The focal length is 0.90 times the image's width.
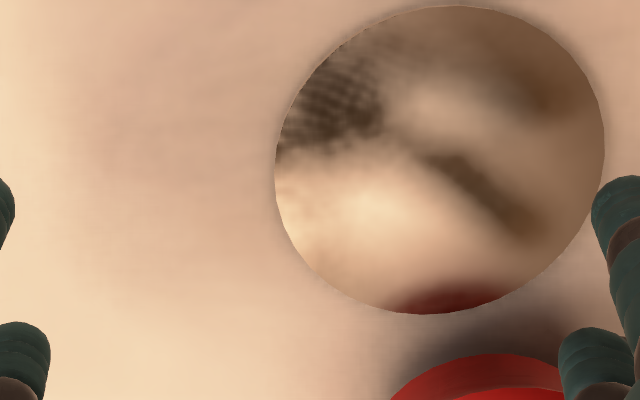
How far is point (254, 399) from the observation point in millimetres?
194

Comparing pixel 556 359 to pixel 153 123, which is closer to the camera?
pixel 153 123

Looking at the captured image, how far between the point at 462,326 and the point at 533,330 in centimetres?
2.3

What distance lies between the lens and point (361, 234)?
0.166 m

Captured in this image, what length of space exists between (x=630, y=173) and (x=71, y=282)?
165 millimetres

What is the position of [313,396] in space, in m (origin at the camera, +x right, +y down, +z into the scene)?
(-0.002, 0.066, 0.194)

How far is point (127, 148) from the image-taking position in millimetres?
157

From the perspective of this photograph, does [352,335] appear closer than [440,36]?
No

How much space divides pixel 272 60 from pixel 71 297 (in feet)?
0.311

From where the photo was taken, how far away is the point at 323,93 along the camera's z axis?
149mm

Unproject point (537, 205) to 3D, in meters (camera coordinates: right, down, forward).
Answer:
(0.061, 0.002, 0.163)

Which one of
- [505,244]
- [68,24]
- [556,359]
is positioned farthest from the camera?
[556,359]

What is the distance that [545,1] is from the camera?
0.144 meters

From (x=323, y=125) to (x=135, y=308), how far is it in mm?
82

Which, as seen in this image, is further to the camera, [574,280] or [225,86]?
[574,280]

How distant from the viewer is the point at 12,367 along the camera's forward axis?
0.384 feet

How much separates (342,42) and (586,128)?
6.9cm

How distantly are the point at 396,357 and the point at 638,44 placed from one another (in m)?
0.114

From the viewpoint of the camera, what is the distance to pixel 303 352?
0.186 metres

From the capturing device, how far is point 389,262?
6.69 inches

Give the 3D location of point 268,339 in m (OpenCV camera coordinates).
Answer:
(-0.016, 0.044, 0.184)

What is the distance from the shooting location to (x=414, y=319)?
0.182 meters

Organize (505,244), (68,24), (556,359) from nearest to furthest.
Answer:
(68,24) → (505,244) → (556,359)
